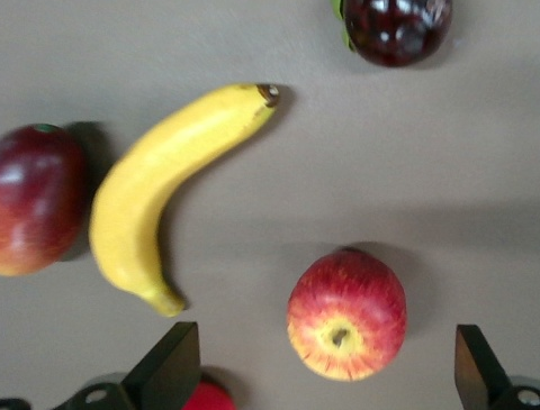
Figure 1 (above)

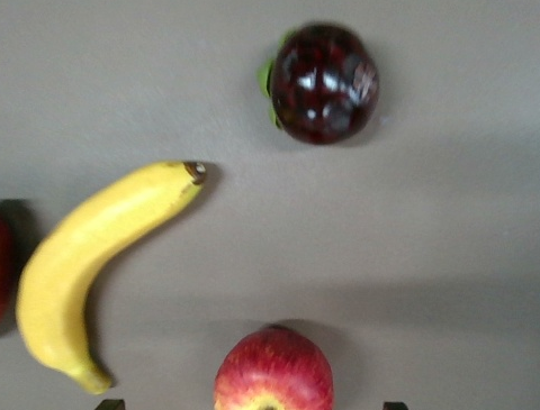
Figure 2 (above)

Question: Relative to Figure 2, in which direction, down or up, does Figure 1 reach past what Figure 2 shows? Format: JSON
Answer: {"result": "down"}

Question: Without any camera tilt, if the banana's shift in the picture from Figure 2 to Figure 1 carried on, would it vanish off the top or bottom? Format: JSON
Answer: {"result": "top"}

